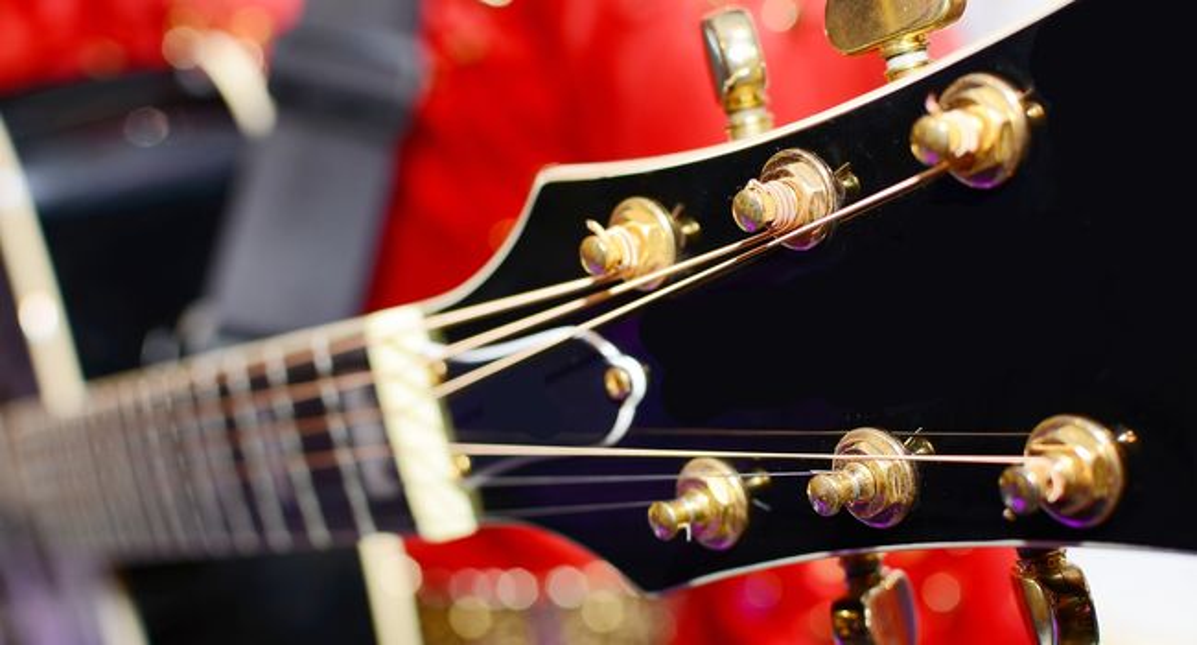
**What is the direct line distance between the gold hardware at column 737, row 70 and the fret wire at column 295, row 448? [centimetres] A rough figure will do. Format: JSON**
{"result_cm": 17}

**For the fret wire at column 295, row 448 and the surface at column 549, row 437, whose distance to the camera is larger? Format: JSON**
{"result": "fret wire at column 295, row 448"}

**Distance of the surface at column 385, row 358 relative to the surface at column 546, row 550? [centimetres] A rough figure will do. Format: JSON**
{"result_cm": 14}

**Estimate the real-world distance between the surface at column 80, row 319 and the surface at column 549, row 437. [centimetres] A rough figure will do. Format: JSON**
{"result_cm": 25}

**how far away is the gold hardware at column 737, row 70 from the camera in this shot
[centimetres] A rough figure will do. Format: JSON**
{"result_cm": 32}

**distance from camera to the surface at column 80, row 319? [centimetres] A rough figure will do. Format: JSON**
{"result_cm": 59}

